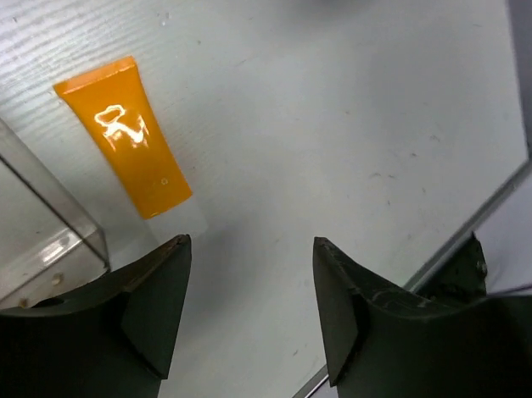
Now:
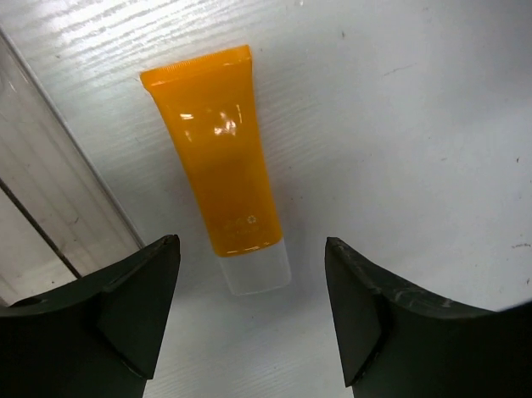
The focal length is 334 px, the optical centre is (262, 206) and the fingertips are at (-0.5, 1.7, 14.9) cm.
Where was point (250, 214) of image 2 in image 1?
[162, 177]
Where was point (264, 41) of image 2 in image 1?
[142, 52]
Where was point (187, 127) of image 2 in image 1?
[100, 122]
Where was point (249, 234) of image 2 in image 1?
[165, 194]
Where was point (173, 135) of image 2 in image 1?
[90, 131]
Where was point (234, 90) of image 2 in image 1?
[129, 90]
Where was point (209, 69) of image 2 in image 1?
[106, 76]
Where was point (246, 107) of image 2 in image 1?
[141, 102]
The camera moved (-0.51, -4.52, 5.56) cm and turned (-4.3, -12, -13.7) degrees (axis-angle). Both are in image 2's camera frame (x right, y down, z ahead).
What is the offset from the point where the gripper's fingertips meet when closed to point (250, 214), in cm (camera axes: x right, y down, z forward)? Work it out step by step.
Same point in image 1: (162, 177)
Lens distortion: small
Corrected for the turn = (162, 177) rotated by (4.3, 12, 13.7) degrees = (246, 139)
Shift in y = 139 - 214 = -75 px
Pixels from centre = 139 - 206 = -67 px
Depth = (focal length × move down - pixels from centre × move ahead) / shift = (334 × (-4.52) - (-67) × 5.56) / (-75) = (-1509.68 - (-372.52)) / (-75) = -1137.16 / (-75) = 15.2 cm
Right of the camera = (x - centre x) × depth / focal length = (250 - 262) × 15.2 / 334 = -0.5 cm
Down from the camera = (y - centre y) × depth / focal length = (214 - 206) × 15.2 / 334 = 0.4 cm
Offset = (right, down, depth) - fingertips = (-0.5, 0.4, 15.2) - (-0.5, 1.7, 14.9) = (0.0, -1.3, 0.3) cm
Would the fingertips close on that exact spot? maybe
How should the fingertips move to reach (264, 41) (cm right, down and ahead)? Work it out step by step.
Same point in image 1: (142, 52)
Lens distortion: small
Corrected for the turn = (142, 52) rotated by (4.3, 12, 13.7) degrees = (255, 11)
Shift in y = 11 - 41 = -30 px
Pixels from centre = 11 - 206 = -195 px
Depth = (focal length × move down - pixels from centre × move ahead) / shift = (334 × (-4.52) - (-195) × 5.56) / (-30) = (-1509.68 - (-1084.2)) / (-30) = -425.48 / (-30) = 14.2 cm
Right of the camera = (x - centre x) × depth / focal length = (264 - 262) × 14.2 / 334 = 0.1 cm
Down from the camera = (y - centre y) × depth / focal length = (41 - 206) × 14.2 / 334 = -7.0 cm
Offset = (right, down, depth) - fingertips = (0.1, -7.0, 14.2) - (-0.5, 1.7, 14.9) = (0.6, -8.7, -0.7) cm
Would the fingertips close on that exact spot? no
